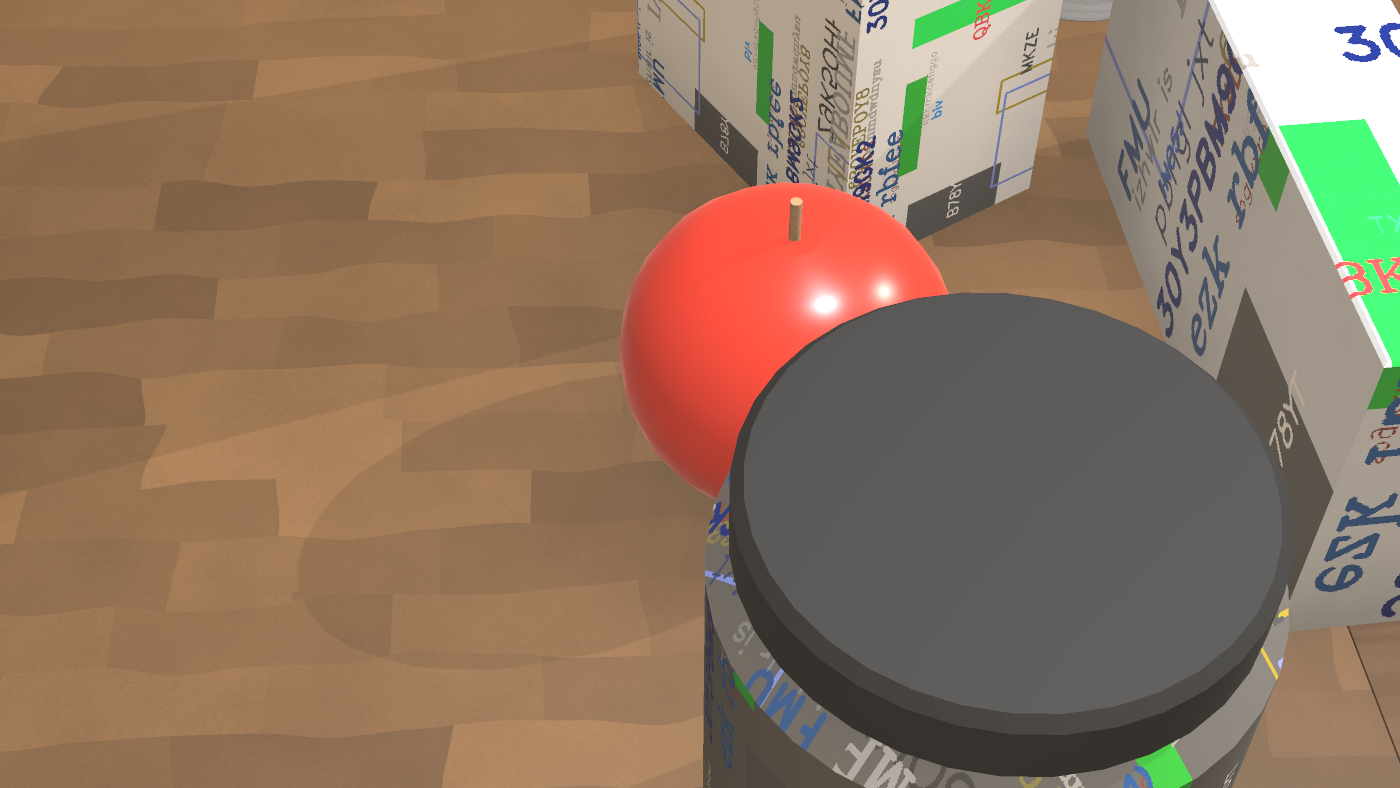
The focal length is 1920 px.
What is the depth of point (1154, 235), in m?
0.472
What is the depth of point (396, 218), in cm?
50.1
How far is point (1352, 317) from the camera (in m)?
0.362
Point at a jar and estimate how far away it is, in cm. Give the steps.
Location: (992, 560)
Opposite edges: (706, 540), (1292, 540)
Size in the image = 1292 - 706 = 586 px
Actual size ≈ 8.7 cm
Depth = focal length × actual size / size in the image = 1920 × 8.7 / 586 = 28.5 cm
